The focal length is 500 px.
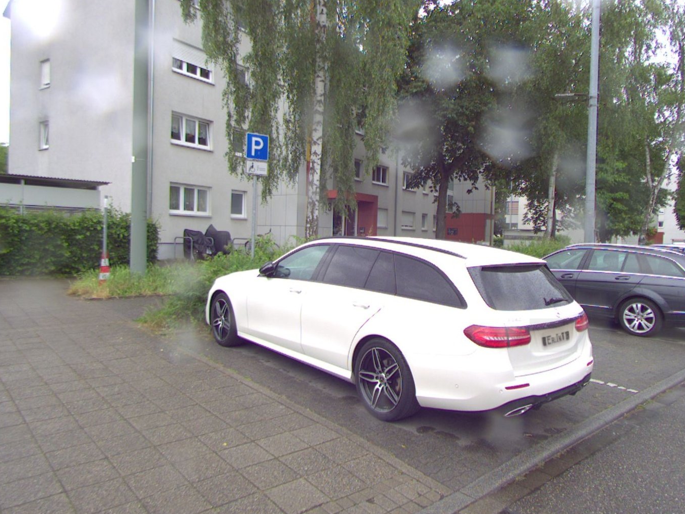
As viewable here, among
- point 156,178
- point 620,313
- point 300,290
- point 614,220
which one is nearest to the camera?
point 300,290

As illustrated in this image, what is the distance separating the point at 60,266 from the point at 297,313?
381 inches

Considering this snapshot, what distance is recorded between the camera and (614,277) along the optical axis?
8.58 metres

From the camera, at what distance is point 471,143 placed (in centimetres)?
2461

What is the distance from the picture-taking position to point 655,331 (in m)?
8.10

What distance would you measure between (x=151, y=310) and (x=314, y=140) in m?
7.03

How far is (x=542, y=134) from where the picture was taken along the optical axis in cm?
2337

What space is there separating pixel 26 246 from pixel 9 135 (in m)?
16.0

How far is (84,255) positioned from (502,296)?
11743 millimetres

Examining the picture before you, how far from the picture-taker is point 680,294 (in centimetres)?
788

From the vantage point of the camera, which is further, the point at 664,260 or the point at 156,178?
the point at 156,178

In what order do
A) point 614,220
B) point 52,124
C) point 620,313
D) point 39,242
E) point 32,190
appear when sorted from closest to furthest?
point 620,313 < point 39,242 < point 32,190 < point 52,124 < point 614,220

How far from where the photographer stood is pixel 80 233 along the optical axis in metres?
12.6

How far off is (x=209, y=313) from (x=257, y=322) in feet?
4.23

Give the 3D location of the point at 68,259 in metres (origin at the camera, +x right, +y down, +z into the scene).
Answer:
(-6.76, 0.06, 12.52)

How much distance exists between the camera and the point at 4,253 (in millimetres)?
11652

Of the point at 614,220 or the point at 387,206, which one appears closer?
the point at 387,206

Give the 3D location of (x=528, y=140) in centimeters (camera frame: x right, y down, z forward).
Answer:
(860, -516, 2313)

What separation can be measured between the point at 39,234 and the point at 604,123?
19200mm

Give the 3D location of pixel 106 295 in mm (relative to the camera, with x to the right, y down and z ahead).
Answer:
(-4325, 677, 9313)

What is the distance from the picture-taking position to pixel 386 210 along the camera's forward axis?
3291 centimetres

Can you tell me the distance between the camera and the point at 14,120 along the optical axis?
78.7 ft

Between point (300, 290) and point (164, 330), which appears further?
point (164, 330)
